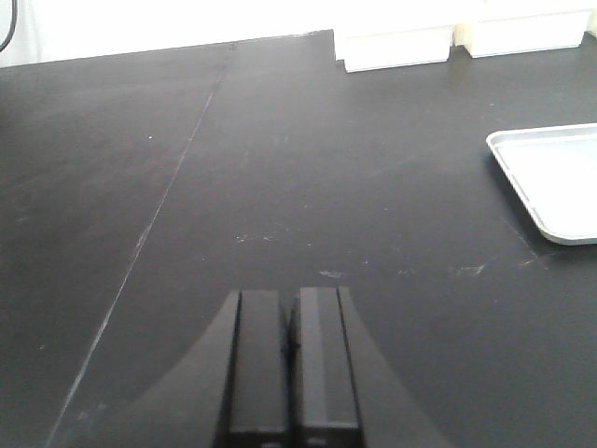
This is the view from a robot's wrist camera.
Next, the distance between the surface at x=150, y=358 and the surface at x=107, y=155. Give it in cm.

About 28.8 cm.

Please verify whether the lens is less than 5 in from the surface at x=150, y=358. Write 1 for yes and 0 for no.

0

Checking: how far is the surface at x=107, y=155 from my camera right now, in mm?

About 493 mm.

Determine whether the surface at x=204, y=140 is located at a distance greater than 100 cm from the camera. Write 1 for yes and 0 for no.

0

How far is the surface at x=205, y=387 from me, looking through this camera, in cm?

About 7.6 cm.

